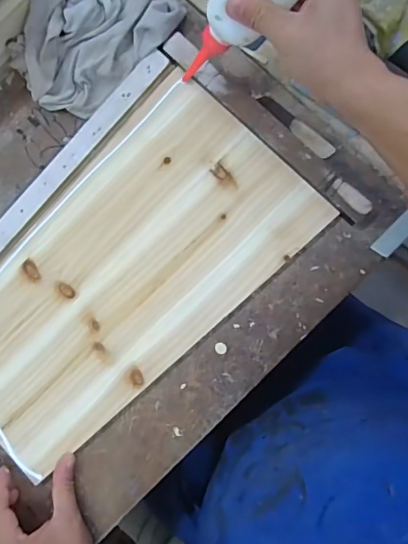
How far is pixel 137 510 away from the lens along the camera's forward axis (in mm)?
605

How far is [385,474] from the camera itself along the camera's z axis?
308 millimetres

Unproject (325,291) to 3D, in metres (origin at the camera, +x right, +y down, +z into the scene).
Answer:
(0.126, 0.020, 0.474)

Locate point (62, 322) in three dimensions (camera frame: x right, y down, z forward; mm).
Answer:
(-154, 55, 471)

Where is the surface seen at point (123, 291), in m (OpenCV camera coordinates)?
(-0.087, 0.020, 0.473)

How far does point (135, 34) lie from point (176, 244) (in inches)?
9.43

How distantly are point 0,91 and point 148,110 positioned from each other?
0.18 metres

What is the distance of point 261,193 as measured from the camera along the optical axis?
477 mm

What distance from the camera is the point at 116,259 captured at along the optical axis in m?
0.48

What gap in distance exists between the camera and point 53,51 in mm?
469

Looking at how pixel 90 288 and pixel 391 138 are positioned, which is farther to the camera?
pixel 90 288

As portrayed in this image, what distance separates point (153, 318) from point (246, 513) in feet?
0.66

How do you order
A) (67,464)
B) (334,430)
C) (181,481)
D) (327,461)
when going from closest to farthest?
(327,461) → (334,430) → (67,464) → (181,481)

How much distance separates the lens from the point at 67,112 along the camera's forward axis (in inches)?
19.79

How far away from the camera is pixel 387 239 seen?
0.47 m

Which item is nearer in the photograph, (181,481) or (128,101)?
(128,101)

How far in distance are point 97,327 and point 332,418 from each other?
251 millimetres

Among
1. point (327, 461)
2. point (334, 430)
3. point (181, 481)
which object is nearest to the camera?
point (327, 461)

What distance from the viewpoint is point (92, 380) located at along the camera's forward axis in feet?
1.52

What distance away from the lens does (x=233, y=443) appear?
0.48 metres

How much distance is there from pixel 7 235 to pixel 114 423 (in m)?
0.24

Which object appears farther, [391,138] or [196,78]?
[196,78]

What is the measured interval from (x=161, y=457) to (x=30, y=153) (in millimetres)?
369
